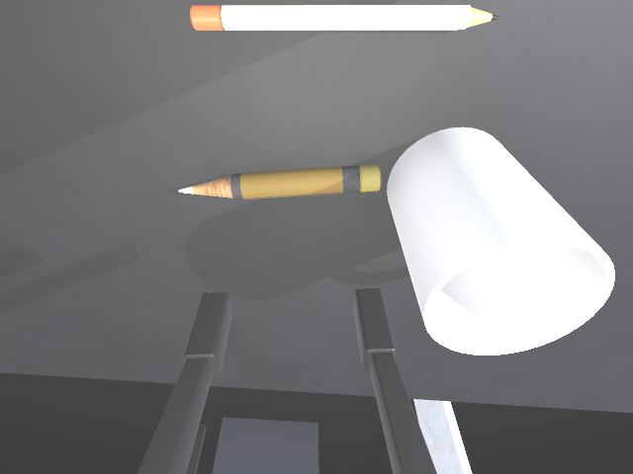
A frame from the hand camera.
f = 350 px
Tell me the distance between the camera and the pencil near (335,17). About 159 mm from the camera.
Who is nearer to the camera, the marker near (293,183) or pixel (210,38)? pixel (210,38)
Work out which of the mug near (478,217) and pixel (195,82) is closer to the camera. Going with the mug near (478,217).
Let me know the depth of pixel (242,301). It's roughly 295 mm from the lens.
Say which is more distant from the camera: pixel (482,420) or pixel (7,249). I'd go with pixel (482,420).
